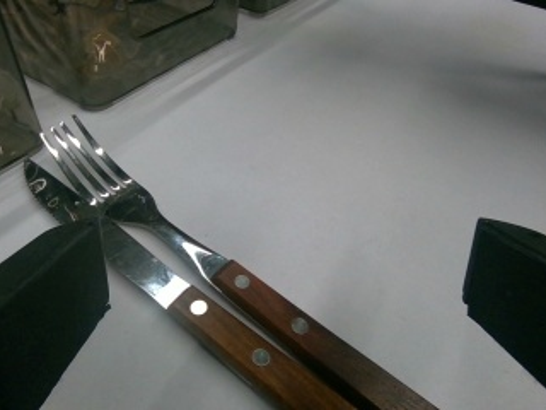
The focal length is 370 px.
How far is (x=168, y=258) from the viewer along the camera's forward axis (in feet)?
0.502

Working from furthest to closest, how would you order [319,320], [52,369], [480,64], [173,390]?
1. [480,64]
2. [319,320]
3. [173,390]
4. [52,369]

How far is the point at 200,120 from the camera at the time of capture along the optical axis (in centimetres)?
21.9

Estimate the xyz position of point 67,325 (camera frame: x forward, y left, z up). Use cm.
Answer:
(6.9, 4.0, -2.3)

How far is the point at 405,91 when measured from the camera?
28.1cm

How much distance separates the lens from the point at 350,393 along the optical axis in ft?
0.397

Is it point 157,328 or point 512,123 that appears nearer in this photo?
point 157,328

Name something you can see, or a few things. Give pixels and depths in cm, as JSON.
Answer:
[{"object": "fork", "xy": [145, 212], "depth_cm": 16.3}]

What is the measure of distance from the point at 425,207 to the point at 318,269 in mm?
76

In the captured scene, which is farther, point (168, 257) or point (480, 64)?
point (480, 64)

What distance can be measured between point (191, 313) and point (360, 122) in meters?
0.170

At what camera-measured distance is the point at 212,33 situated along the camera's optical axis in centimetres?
26.9

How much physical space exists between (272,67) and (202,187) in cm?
13.4

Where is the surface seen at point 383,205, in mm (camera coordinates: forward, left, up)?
(196, -57, 0)

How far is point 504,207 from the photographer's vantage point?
0.211 metres

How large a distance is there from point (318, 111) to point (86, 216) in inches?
6.15

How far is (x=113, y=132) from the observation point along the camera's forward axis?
7.83 inches

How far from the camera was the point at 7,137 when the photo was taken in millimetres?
162
